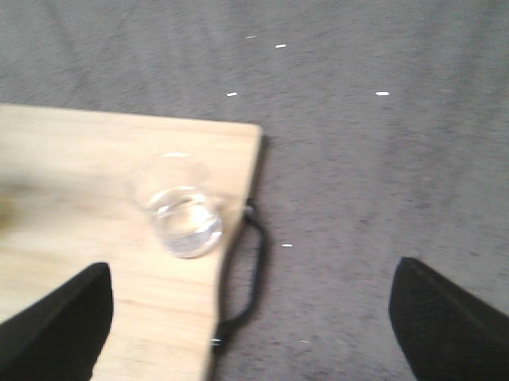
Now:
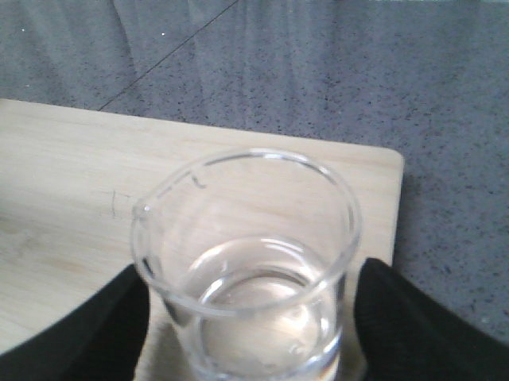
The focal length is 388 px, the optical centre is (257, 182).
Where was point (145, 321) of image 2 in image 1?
on the gripper
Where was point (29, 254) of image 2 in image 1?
[62, 205]
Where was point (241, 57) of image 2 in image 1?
[162, 48]
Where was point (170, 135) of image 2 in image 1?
[124, 124]
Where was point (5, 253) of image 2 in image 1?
[48, 206]
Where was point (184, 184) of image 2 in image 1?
[142, 164]
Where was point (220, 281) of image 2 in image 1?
[166, 205]
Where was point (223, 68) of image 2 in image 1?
[150, 60]
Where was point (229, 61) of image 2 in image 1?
[153, 52]
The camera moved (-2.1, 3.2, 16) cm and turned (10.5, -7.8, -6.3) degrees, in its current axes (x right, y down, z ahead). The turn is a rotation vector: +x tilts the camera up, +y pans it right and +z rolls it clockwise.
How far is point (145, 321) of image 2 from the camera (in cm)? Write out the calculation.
Same point in image 1: it moves with the camera, so can't triangulate
Estimated depth ≈ 10.3 cm
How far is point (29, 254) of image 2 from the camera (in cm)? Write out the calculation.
Same point in image 1: (62, 205)
Lens distortion: small
Corrected for the turn = (62, 205) rotated by (-10.5, 7.8, 6.3) degrees = (116, 256)
Disparity in x = 116 - 29 = 87 px
Pixels from centre = 116 - 257 = -141 px
Depth = (focal length · move right - pixels from centre · move ahead) / disparity = (388 · (-2.1) - (-141) · 16) / 87 = (-814.8 - (-2256)) / 87 = 1441.2 / 87 = 16.6 cm
